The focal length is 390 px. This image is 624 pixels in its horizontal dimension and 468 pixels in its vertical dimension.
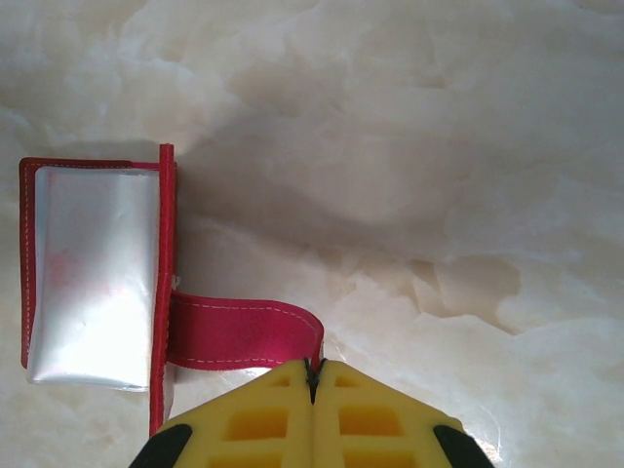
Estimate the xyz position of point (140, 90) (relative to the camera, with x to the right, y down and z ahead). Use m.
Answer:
(-0.077, -0.066, 0.170)

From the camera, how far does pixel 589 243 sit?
0.132 meters

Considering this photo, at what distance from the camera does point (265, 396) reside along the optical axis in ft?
0.242

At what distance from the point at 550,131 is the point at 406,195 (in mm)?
54

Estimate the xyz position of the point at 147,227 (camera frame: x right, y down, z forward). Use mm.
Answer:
(-69, -4, 160)

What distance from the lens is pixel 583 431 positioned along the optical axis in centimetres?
13.8

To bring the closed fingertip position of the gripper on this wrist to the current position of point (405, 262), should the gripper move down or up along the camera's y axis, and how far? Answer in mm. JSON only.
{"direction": "up", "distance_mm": 26}

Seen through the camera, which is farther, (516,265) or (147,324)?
(147,324)

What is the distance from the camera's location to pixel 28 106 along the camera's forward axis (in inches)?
7.32

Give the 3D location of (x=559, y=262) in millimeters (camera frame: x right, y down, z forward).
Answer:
(88, 9, 135)

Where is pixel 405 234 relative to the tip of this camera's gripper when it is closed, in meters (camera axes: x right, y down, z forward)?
(0.035, -0.037, 0.054)

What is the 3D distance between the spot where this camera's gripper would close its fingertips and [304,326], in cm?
6.1

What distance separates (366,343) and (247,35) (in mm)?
135

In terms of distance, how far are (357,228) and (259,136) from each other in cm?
5.5

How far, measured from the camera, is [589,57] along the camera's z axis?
0.128 meters

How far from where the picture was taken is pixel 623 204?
0.423 ft

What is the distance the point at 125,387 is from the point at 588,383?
183 mm

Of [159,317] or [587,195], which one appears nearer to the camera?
[587,195]

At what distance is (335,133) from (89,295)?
12.5cm

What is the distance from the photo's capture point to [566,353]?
13.7 cm

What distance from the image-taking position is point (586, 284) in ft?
0.439

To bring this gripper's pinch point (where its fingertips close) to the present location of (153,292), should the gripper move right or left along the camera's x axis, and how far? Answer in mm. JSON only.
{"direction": "left", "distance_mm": 67}

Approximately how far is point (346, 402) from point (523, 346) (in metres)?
0.100

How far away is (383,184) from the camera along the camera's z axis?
0.485 ft

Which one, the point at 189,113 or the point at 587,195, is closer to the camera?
the point at 587,195
